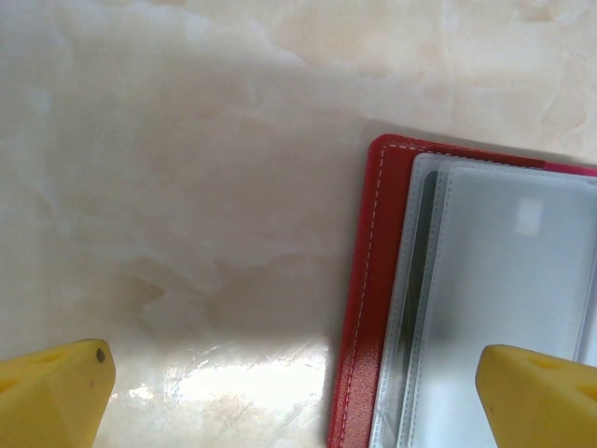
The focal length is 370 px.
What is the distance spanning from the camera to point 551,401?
0.070 metres

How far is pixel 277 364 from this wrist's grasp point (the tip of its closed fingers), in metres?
0.021

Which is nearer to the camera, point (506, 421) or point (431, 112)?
point (506, 421)

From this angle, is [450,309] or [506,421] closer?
[506,421]

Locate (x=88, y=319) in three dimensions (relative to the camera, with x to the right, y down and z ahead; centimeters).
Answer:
(-5.7, 2.6, 10.2)

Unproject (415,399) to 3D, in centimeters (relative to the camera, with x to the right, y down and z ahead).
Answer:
(3.9, 5.5, 11.5)

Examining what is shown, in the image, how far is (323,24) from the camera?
10.2cm

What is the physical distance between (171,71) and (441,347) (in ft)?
0.374

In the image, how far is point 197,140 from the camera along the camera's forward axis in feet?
0.331

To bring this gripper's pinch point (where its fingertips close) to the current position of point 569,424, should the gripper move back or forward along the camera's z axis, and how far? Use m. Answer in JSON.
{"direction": "back", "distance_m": 0.028}

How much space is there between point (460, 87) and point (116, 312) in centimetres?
12.1

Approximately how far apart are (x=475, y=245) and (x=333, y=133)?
0.180 ft

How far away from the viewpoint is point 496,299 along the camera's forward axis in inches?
4.52

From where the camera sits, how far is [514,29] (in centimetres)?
11.2

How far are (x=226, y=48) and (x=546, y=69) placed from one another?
100 millimetres

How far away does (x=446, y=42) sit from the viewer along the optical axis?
10.9 centimetres

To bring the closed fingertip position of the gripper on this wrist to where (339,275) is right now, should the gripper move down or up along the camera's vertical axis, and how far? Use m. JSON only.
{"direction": "up", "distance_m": 0.019}

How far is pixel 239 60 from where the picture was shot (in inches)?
3.93

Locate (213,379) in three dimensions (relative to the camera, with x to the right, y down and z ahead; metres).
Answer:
(-0.024, 0.046, 0.110)

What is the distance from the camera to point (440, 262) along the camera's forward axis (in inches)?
4.36

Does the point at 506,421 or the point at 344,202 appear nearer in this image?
the point at 506,421

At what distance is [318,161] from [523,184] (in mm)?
63

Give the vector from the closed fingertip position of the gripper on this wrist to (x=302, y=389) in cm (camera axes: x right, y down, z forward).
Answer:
(0.2, 1.7, 2.1)

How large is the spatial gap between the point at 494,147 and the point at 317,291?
7.2 centimetres

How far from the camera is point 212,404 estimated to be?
111 mm
